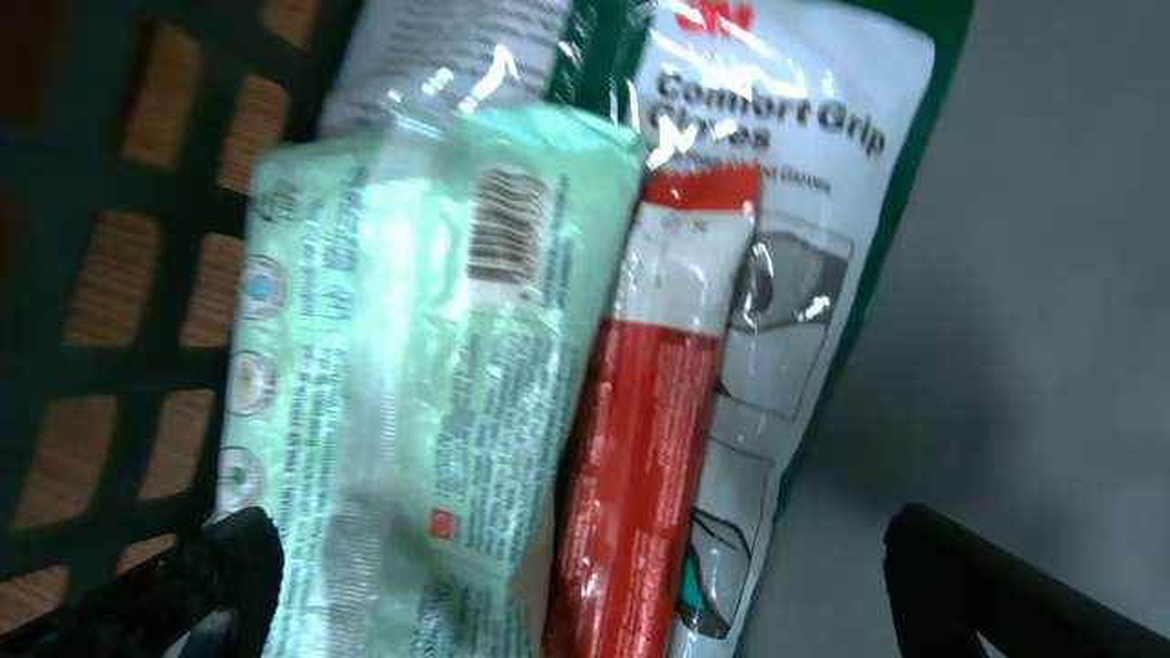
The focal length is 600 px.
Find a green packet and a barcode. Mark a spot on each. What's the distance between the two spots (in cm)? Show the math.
Green packet: at (436, 229), depth: about 11.1 cm
Barcode: at (509, 200), depth: about 11.2 cm
Difference across the image: about 1.5 cm
Depth difference = 11.2 - 11.1 = 0.1 cm
Total distance = sqrt(difference across the image^2 + depth difference^2) = sqrt(1.5^2 + 0.1^2) = 1.5 cm
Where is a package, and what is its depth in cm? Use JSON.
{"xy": [648, 399], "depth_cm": 11.4}
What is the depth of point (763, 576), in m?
0.136
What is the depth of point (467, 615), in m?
0.109
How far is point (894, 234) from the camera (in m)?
0.133
